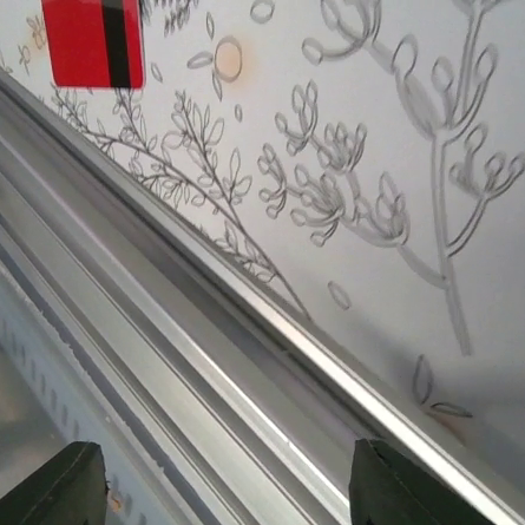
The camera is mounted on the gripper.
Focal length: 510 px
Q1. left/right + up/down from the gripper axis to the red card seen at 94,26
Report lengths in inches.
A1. The sideways and vertical offset from the gripper's axis to the red card seen at 94,26 is 1.7 in left and 3.0 in up.

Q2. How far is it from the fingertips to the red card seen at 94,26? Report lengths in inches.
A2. The distance from the fingertips to the red card seen at 94,26 is 5.0 in.

